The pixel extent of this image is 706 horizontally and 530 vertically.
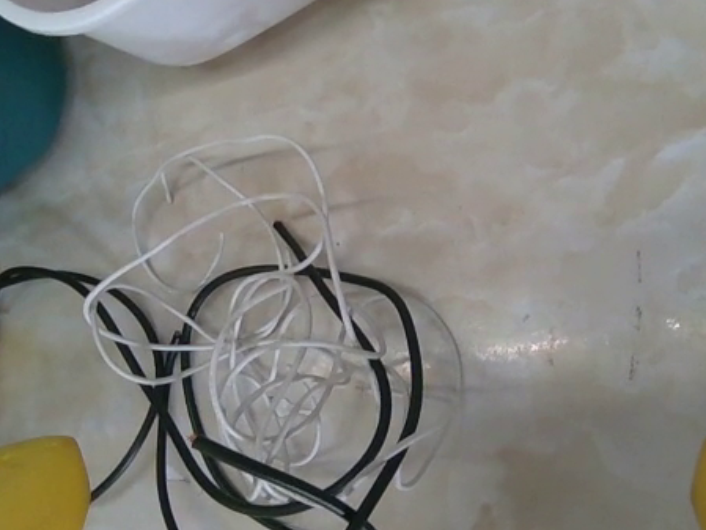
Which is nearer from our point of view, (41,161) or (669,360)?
(669,360)

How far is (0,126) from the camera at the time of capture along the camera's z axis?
0.765ft

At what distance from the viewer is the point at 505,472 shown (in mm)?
187

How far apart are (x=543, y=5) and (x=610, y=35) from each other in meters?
0.024

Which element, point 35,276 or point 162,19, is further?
point 35,276

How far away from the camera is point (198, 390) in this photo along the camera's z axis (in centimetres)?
23.1

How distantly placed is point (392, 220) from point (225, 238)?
2.56 inches

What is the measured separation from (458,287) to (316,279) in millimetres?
50

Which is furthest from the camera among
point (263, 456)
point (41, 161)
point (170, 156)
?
point (41, 161)

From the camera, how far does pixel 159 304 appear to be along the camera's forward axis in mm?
241

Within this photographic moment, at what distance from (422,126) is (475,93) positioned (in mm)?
21

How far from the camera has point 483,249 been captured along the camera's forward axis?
0.639 feet

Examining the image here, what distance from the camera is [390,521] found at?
200 millimetres

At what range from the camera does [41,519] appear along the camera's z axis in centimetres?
8.7

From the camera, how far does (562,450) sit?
0.182 metres

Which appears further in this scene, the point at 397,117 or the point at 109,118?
the point at 109,118

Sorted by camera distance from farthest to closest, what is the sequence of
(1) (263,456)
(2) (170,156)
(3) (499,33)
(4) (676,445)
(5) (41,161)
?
(5) (41,161), (2) (170,156), (1) (263,456), (3) (499,33), (4) (676,445)

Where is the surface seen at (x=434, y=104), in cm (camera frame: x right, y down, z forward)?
(2.8, -5.4, 20.4)

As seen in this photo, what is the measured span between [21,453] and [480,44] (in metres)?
0.174

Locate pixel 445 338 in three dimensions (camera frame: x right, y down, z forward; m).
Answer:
(0.030, 0.023, 0.197)

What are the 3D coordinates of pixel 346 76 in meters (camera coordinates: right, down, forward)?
(-0.002, -0.067, 0.218)

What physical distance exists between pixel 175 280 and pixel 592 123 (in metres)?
0.158

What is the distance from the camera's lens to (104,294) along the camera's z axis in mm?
251
